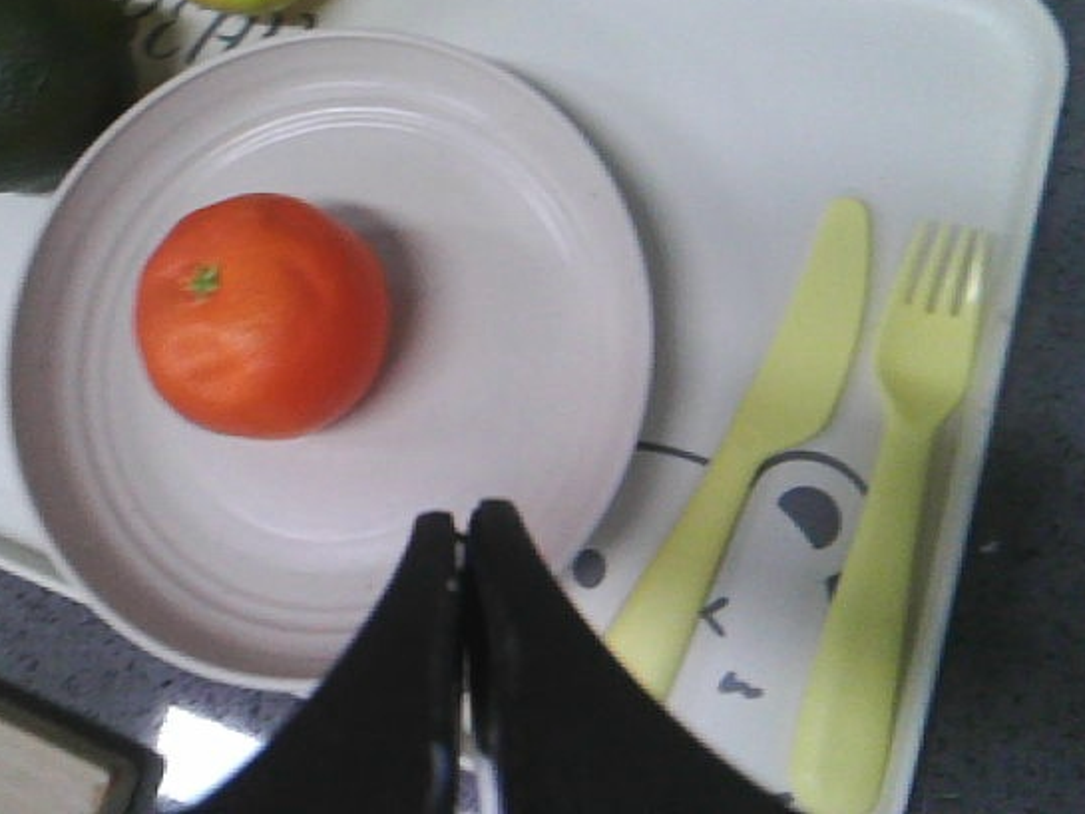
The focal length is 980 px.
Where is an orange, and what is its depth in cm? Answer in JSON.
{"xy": [263, 301], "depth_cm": 25.0}
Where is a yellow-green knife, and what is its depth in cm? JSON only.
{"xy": [787, 407], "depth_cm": 27.2}
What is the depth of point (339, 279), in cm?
26.0
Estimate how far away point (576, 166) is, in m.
0.306
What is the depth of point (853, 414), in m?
0.269
